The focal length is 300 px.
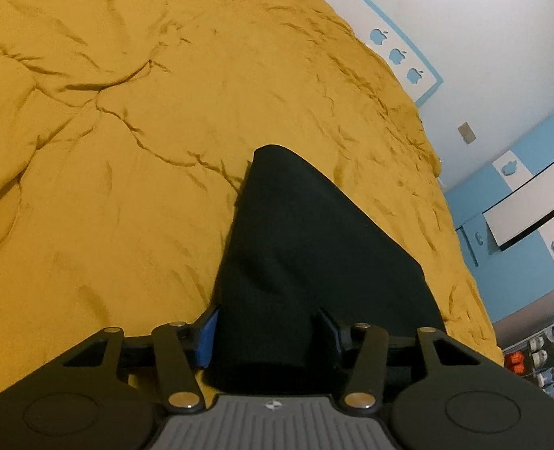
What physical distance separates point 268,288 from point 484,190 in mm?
2423

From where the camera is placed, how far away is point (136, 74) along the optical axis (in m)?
0.229

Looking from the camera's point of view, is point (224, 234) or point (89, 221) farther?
point (224, 234)

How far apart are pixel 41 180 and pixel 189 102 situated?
17.1cm

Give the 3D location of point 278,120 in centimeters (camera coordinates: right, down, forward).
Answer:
(0.2, -13.2, 36.6)

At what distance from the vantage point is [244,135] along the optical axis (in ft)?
0.939

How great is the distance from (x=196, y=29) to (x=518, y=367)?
2.060 meters

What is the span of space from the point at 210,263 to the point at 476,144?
248.6cm

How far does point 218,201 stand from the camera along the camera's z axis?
0.206 metres

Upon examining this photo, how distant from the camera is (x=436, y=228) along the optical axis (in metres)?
0.658

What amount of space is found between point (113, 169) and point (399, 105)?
1422 millimetres

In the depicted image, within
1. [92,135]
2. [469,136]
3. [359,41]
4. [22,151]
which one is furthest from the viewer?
[469,136]

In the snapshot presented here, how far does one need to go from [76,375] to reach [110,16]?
0.356 metres

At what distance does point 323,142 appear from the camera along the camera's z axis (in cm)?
43.0

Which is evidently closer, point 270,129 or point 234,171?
point 234,171

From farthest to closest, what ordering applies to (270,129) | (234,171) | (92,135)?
1. (270,129)
2. (234,171)
3. (92,135)

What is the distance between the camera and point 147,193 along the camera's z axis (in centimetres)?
16.6

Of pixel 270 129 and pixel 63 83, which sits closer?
pixel 63 83

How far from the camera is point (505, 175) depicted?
1.801m

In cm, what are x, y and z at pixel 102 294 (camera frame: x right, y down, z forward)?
(-7.5, 2.9, 11.3)

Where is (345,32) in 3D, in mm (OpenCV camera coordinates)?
(333, -940, 1233)

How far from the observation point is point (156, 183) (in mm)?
175

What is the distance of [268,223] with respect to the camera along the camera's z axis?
0.168 meters
